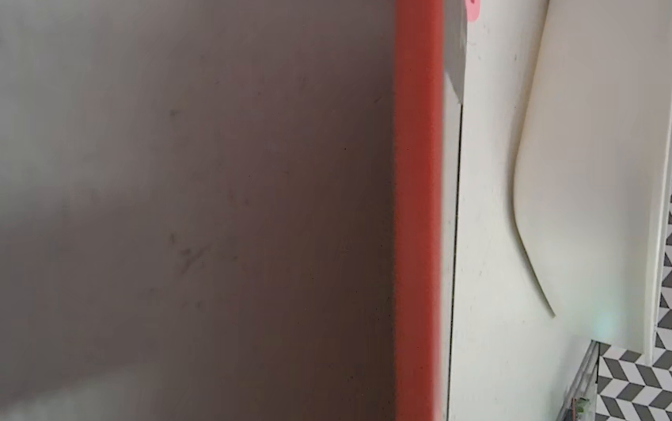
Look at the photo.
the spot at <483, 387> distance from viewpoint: 0.262 m
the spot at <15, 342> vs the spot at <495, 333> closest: The spot at <15, 342>
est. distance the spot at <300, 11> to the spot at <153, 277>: 0.054 m
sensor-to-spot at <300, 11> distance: 0.103 m
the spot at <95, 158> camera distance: 0.073 m
